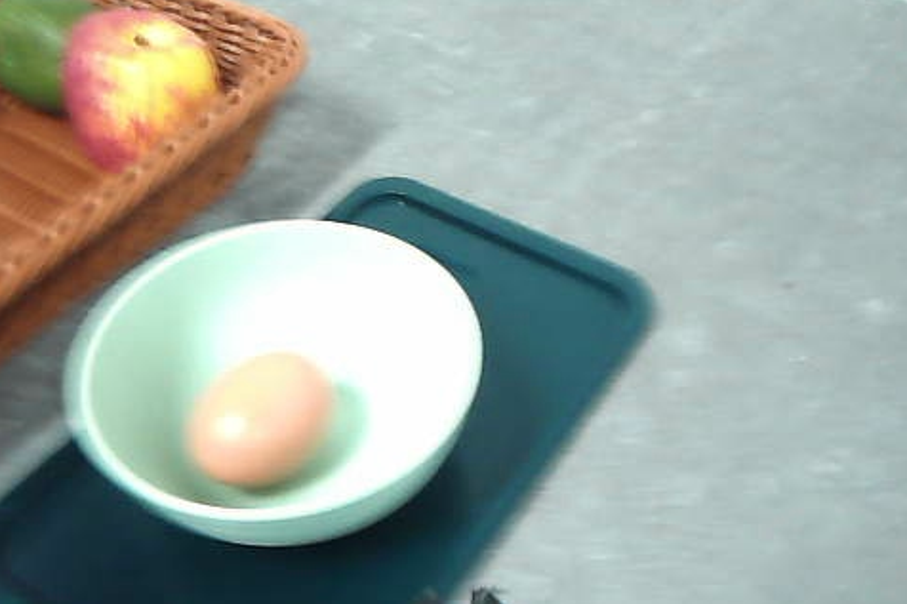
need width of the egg Around 5.4cm.
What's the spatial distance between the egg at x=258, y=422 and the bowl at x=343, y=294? Around 6.6cm.
